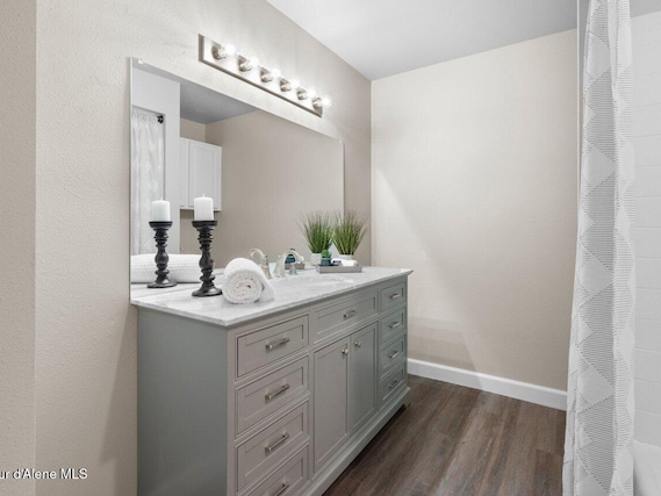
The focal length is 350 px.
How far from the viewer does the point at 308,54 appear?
236 cm

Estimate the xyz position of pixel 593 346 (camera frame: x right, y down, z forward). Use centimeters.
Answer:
(62, 23, 80)

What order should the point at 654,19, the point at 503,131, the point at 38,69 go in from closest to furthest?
the point at 38,69 → the point at 654,19 → the point at 503,131

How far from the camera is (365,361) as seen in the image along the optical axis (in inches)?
73.8

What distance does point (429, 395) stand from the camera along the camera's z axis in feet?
8.22

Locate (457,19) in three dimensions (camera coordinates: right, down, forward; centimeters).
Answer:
(80, -144, 216)

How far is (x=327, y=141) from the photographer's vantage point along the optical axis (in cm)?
254

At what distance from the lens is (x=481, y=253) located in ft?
8.40

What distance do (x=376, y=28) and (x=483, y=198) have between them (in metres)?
1.39

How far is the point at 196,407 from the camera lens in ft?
3.97

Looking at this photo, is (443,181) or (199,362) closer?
(199,362)

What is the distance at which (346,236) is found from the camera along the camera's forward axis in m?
2.47

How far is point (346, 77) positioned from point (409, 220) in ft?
4.09

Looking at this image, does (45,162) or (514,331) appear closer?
(45,162)

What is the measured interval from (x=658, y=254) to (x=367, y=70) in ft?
7.63

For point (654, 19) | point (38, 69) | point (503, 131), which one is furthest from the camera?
point (503, 131)

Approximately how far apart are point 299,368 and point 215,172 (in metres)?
1.03

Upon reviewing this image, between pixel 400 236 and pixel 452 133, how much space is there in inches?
35.6

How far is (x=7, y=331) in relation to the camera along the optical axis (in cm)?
56

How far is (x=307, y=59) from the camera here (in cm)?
234

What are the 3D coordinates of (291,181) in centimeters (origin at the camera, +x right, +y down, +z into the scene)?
(-25, -43, 226)

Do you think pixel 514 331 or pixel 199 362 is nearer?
pixel 199 362

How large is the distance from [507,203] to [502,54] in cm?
107
